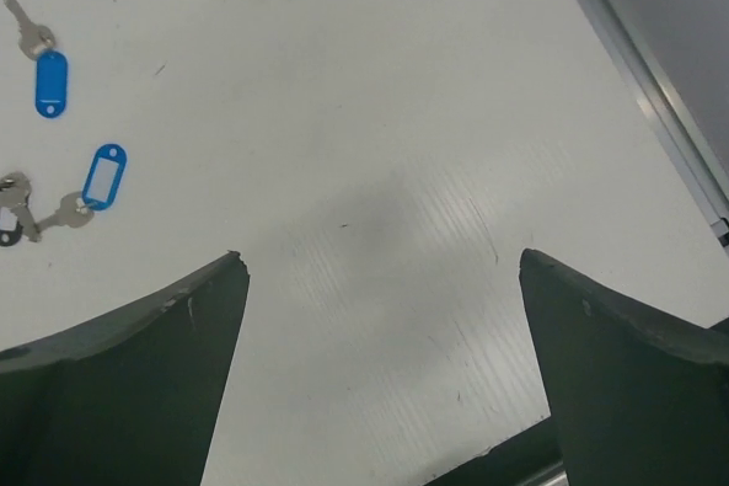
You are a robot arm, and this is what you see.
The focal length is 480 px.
Prompt: Camera stays still; the blue-tagged key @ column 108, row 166 moves. Right or left to be horizontally centred?
Response: Right

Prompt: Looking at this shot, are the fingertips on the right side of the blue tag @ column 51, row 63? (yes/no)
Response: Yes

Prompt: If someone slid the blue tag over to the blue-tagged key, would it travel up or down in the frame?
Response: Down

